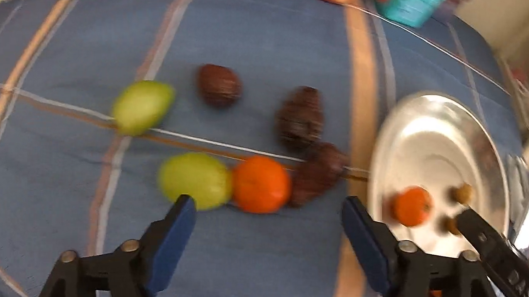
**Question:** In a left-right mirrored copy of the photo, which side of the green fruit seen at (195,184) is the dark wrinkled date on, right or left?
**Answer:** left

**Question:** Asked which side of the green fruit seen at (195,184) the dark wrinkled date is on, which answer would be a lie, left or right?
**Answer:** left

